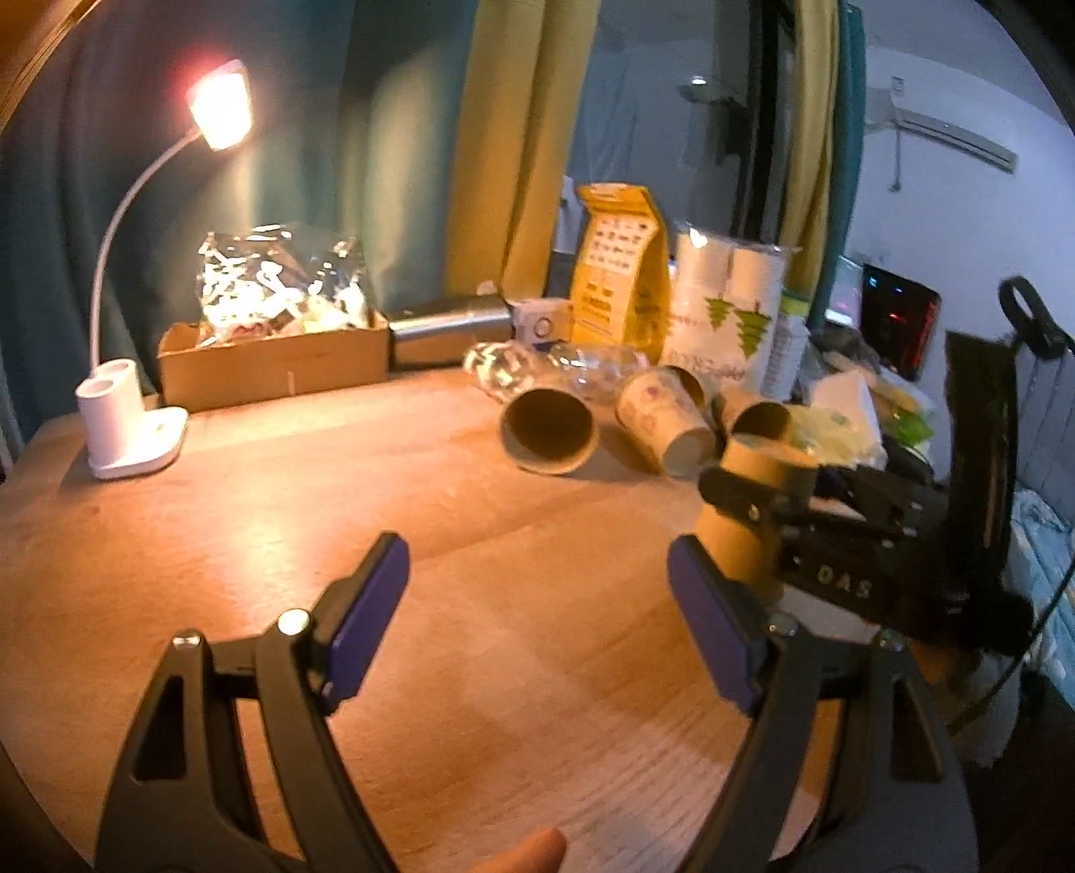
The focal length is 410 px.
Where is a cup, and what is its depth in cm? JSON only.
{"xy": [658, 414], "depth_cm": 33.9}
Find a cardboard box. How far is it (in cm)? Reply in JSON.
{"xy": [270, 368], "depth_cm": 35.1}
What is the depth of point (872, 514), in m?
0.158
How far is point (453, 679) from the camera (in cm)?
16.1
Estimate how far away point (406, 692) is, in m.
0.150
